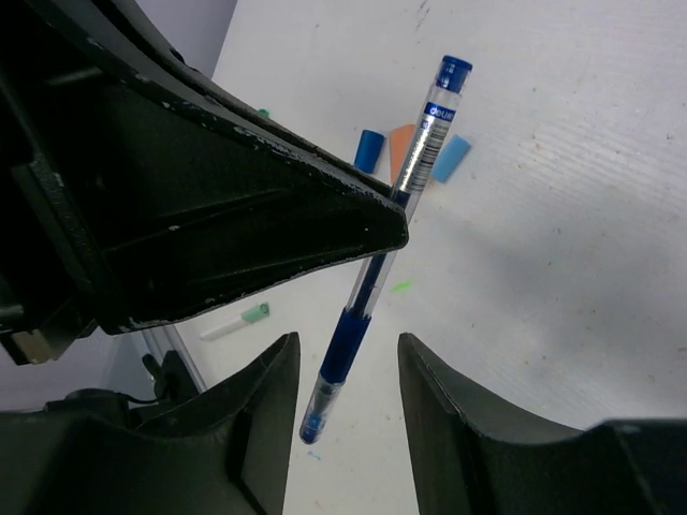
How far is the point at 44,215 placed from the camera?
9.3 centimetres

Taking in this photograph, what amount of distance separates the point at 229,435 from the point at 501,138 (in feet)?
0.780

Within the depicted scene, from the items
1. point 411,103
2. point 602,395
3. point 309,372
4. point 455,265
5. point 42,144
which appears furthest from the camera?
point 309,372

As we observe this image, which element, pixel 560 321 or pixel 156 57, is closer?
pixel 156 57

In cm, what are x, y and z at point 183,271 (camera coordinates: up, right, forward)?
(-0.2, -4.6, 11.5)

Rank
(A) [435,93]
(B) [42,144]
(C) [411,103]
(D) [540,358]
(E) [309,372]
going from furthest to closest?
(E) [309,372] → (C) [411,103] → (D) [540,358] → (A) [435,93] → (B) [42,144]

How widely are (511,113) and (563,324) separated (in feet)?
0.413

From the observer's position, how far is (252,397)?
3.28 inches

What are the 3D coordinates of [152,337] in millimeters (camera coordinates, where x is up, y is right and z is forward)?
(-100, -272, 573)

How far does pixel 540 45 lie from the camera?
240 millimetres

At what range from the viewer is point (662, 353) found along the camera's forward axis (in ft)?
0.622

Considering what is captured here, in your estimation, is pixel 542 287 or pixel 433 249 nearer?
pixel 542 287

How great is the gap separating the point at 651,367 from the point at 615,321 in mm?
25

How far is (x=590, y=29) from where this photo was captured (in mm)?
222

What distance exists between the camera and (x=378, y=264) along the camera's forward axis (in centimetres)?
13.4

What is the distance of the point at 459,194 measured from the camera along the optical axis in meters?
0.269

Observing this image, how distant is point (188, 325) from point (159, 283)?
0.436 metres

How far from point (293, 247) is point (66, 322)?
5.8 cm

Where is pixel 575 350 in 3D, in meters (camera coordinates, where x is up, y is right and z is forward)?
(-0.044, 0.115, 0.215)

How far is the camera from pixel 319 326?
351mm

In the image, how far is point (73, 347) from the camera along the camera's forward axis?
0.660 meters

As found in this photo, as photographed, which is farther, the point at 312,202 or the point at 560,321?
the point at 560,321

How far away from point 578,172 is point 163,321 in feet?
0.693
